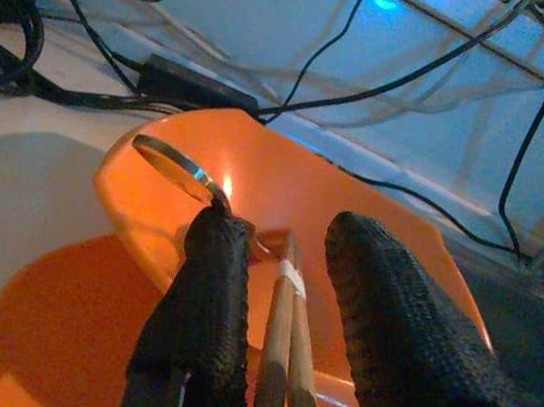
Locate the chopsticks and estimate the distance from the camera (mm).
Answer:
[285,365], 95 mm

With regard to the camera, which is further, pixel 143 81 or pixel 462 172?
pixel 462 172

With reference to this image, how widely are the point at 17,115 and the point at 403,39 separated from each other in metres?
0.38

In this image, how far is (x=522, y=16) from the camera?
0.43 meters

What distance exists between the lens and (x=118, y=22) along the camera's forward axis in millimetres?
458

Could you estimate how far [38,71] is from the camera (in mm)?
331

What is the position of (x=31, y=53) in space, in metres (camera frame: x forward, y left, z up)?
(0.303, 0.178, 0.111)

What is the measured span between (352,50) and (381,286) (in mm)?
438

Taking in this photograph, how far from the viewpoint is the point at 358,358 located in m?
0.07

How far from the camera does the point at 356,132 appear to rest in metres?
0.52

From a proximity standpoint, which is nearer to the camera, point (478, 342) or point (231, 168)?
point (478, 342)

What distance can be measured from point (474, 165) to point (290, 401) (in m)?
0.51

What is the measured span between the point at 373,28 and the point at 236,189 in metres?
0.29

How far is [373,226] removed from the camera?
9.0 centimetres

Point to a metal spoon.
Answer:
(174, 163)

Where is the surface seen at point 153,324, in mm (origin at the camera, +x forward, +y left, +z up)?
(65, 18, -19)

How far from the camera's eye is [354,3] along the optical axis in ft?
1.45

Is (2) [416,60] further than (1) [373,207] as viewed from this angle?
Yes

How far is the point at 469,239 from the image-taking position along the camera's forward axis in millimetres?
536
